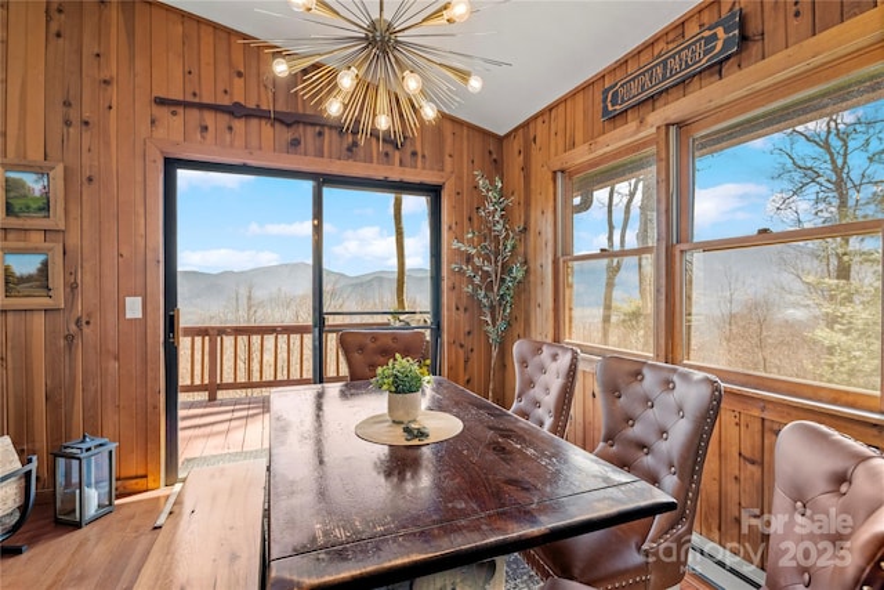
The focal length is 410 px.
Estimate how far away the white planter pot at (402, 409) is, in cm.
160.1
